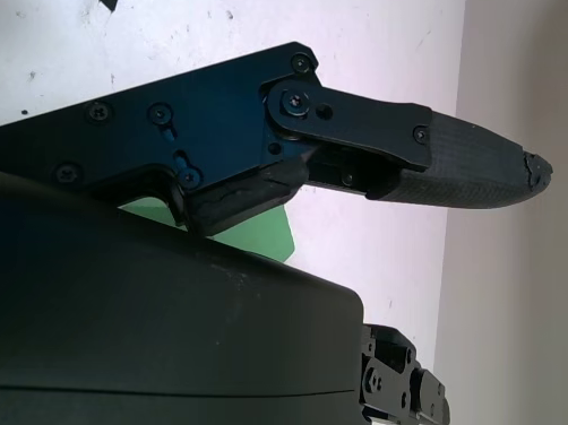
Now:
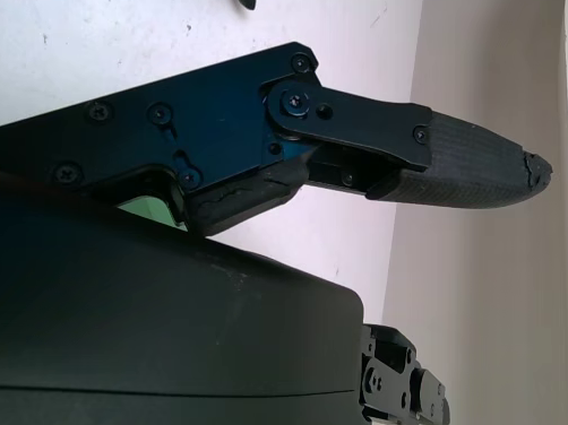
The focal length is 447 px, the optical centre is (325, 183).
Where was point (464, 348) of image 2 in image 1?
[522, 381]
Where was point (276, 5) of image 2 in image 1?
[327, 32]
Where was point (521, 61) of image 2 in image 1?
[567, 77]
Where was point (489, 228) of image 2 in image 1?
[543, 253]
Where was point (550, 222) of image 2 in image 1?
out of view
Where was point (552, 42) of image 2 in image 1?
out of view
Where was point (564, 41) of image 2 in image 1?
out of view
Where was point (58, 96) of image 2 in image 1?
hidden
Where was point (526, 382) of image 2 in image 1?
out of view
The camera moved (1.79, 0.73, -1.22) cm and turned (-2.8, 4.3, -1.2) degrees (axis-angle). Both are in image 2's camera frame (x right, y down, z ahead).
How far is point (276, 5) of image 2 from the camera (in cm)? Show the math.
Match in image 1: (327, 32)
Lens distortion: small
Without the rotation = (327, 32) rotated by (2.8, -4.3, 1.2) degrees = (297, 7)
Parallax in x = 297 - 276 = 21 px
Pixels from centre = 297 - 325 = -28 px
Depth = (focal length * move right - pixels from centre * move ahead) / parallax = (447 * 1.79 - (-28) * (-1.22)) / 21 = (800.13 - 34.16) / 21 = 765.97 / 21 = 36.5 cm
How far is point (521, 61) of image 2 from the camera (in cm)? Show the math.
Match in image 1: (567, 77)
Lens distortion: small
Without the rotation = (567, 77) rotated by (2.8, -4.3, 1.2) degrees = (530, 63)
Parallax in x = 530 - 521 = 9 px, too small to triangulate
Estimated depth: about 103.1 cm
